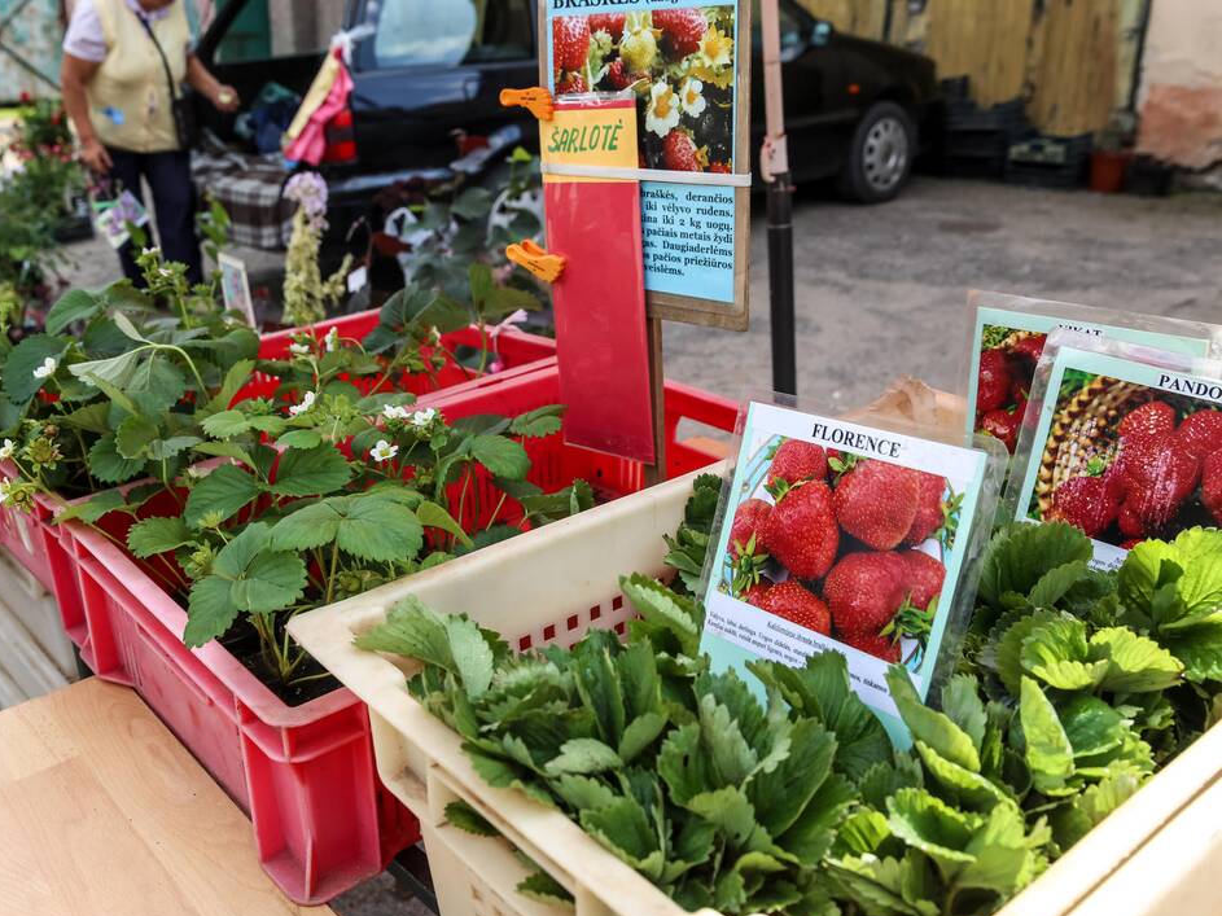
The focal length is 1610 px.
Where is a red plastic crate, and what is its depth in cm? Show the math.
Location: (331, 728)
Opposite edges: (202, 762), (683, 388)
Size in the image = √((683 − 202)² + (762 − 388)²) = 609 px
True size ≈ 43.8 cm
Distance = focal length × true size / size in the image = 1610 × 43.8 / 609 = 115.8 cm
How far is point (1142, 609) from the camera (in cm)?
104.9
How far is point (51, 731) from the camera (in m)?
1.293
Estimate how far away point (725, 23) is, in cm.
125.4
